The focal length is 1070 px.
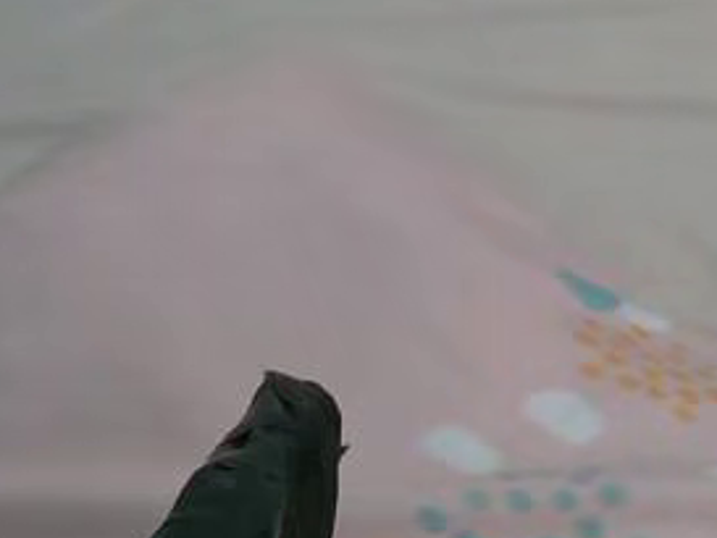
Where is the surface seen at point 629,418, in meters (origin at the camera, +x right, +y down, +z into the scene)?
(0.086, 0.048, 0.333)

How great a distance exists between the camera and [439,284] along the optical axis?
0.380 meters

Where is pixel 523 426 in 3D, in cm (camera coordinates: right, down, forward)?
(5.2, 4.9, 32.8)

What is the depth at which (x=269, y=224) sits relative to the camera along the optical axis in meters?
0.406

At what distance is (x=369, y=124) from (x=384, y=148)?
0.027 m

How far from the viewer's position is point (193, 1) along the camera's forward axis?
33.11 inches

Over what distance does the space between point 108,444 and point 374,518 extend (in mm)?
87

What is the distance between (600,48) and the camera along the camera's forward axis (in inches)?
31.18

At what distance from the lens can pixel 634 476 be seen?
0.313 metres

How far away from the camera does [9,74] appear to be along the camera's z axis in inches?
31.48

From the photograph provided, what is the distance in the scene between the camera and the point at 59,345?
36.8cm

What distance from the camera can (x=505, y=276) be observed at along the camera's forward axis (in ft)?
1.267

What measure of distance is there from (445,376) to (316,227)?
90 millimetres

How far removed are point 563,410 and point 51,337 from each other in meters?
0.174

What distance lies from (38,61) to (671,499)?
0.635m

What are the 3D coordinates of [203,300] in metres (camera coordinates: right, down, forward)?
(-0.053, 0.011, 0.375)

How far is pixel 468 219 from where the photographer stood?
0.413 meters

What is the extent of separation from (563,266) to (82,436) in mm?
182
